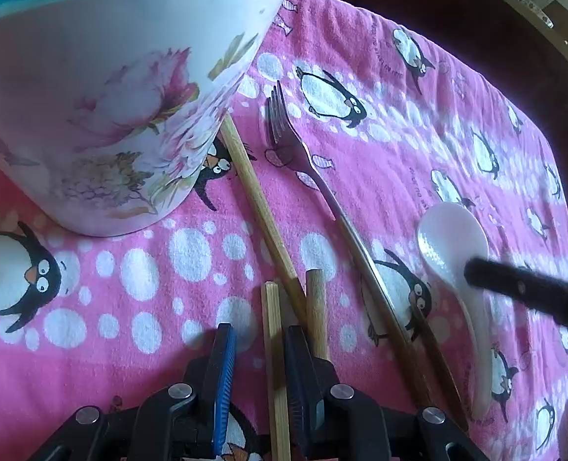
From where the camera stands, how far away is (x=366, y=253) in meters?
0.15

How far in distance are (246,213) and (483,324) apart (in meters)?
0.17

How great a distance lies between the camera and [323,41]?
206mm

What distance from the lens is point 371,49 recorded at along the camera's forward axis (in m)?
0.22

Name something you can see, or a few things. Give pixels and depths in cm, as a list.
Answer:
- metal fork [305,162]: 17.0 cm
- pale wooden chopstick [278,414]: 10.4 cm
- white floral bowl [98,104]: 4.9 cm

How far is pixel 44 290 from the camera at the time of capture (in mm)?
94

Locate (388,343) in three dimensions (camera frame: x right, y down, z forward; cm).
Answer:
(5.4, 5.6, 14.1)

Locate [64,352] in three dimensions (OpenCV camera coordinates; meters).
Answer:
(-0.084, 0.046, 0.088)

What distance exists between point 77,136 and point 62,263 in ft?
0.25

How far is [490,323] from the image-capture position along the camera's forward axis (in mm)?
175

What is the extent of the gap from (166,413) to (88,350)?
0.05 metres

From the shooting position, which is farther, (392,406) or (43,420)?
(392,406)

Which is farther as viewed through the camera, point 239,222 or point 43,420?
point 239,222

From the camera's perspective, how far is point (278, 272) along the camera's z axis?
0.14 metres

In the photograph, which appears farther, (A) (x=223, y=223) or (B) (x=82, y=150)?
(A) (x=223, y=223)

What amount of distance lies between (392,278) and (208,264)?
0.321 feet

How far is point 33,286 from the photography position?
93 millimetres

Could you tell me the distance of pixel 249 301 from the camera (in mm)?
125
